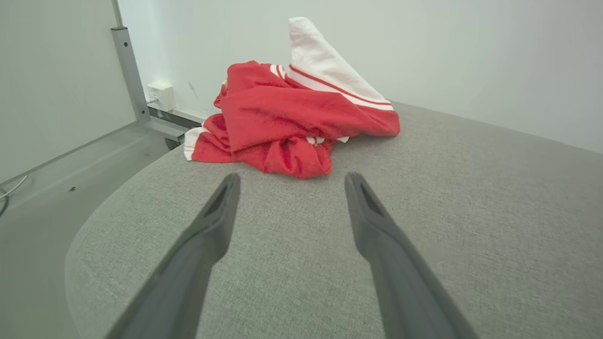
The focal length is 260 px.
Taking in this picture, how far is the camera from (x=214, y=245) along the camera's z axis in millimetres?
81

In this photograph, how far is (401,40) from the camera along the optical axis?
590mm

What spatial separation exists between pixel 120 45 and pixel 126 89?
133mm

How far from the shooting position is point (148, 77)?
0.929 metres

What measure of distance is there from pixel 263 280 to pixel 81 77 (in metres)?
0.844

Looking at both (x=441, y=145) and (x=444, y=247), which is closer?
(x=444, y=247)

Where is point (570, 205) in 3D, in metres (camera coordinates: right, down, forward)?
(0.269, 0.036, 0.255)

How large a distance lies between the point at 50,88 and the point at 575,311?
1.017m

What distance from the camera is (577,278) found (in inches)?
7.67

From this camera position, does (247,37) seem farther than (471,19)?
Yes

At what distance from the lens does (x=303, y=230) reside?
0.725 ft

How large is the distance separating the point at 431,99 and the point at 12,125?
3.353ft

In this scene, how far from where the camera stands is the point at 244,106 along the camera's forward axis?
26.1 centimetres

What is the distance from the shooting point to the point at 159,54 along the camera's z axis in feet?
2.874

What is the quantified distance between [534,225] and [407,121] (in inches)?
7.98

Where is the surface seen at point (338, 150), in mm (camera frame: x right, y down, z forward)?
(45, -23, 311)

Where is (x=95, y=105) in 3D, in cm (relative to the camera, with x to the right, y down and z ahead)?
(-62.0, -19.5, 74.1)

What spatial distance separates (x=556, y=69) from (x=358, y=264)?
24.39 inches

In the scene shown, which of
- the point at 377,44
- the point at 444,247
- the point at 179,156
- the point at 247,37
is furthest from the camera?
the point at 247,37

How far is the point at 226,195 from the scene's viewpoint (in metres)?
0.093

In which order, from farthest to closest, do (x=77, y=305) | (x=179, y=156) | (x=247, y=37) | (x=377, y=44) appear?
(x=247, y=37) → (x=377, y=44) → (x=179, y=156) → (x=77, y=305)

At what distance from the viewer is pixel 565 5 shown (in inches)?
18.17

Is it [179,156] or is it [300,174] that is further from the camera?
[179,156]
